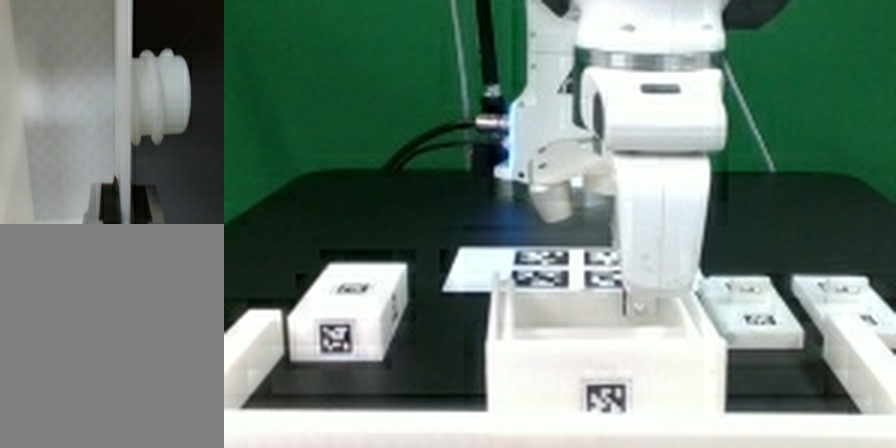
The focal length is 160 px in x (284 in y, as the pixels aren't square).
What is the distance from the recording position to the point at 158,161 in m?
0.136
